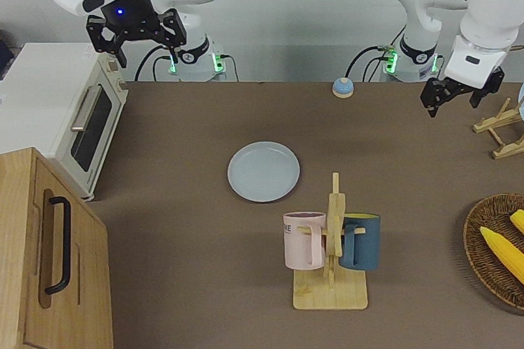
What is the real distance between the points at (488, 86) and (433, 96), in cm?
12.9
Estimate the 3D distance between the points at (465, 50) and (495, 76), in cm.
15.3
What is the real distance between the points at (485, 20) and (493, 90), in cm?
23.3
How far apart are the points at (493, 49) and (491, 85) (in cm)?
18.2
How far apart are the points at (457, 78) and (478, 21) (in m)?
0.09
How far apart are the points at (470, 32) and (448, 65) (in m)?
0.06
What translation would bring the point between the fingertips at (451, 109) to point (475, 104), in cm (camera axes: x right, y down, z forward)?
4.6, -0.8, -1.0
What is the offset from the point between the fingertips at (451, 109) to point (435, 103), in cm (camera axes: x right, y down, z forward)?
-4.9, -0.5, -5.4
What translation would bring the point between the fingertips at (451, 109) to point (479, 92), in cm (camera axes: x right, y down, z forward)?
3.1, -2.5, -6.2
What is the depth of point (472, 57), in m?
0.62
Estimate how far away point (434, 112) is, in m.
0.80
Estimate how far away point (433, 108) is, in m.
0.79
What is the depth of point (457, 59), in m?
0.63
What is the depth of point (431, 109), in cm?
78.7
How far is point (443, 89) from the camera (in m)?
0.77
